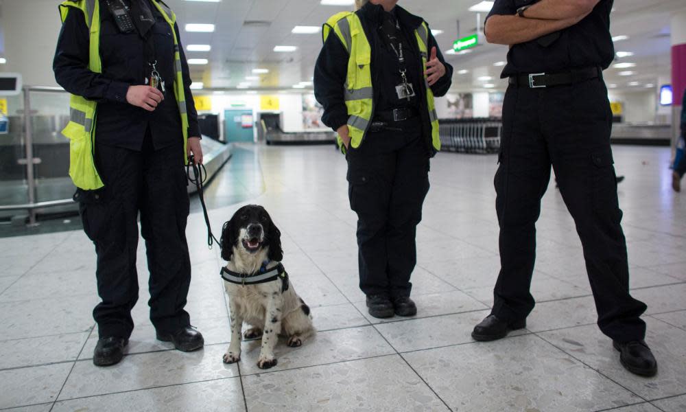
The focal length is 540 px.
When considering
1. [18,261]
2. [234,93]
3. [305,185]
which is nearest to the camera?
[18,261]

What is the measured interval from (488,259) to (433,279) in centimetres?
69

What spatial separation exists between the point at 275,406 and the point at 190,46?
736 inches

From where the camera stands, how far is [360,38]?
2.72m

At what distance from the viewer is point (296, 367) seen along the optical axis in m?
2.29

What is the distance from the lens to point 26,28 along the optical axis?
8695 mm

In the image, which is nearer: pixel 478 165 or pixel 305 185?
pixel 305 185

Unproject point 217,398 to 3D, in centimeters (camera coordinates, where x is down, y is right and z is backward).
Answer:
(73, -47, -202)

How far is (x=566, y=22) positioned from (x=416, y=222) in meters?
1.24

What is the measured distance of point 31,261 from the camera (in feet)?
14.1

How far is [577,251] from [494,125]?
1449cm

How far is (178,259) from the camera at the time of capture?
2.55m

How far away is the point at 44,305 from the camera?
3.18m

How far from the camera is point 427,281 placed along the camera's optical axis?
3539mm

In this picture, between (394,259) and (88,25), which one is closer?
(88,25)

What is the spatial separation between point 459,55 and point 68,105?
63.7 feet

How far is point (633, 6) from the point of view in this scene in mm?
14375

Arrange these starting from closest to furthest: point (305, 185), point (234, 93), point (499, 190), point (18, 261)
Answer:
1. point (499, 190)
2. point (18, 261)
3. point (305, 185)
4. point (234, 93)

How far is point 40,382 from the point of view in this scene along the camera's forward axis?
2180 mm

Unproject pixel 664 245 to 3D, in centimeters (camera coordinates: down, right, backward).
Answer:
(32, 258, -430)

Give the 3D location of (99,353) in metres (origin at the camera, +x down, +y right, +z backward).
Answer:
(0.65, -1.07, -2.34)

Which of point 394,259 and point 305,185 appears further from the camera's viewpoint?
point 305,185

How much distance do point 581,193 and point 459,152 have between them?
17.4 metres
